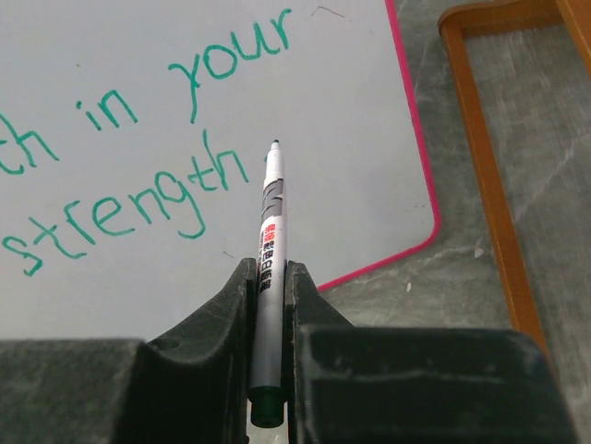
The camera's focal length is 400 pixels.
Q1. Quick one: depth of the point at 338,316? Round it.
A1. About 4in.

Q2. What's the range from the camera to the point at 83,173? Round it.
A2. The depth is 11in.

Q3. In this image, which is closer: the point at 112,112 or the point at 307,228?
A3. The point at 112,112, it seems.

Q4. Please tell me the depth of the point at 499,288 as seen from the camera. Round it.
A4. It's about 14in away.

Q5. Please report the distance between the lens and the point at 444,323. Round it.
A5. 14in, roughly.

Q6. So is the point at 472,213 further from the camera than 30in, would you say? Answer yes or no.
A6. no

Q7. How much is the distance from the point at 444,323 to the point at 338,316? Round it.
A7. Roughly 12in.

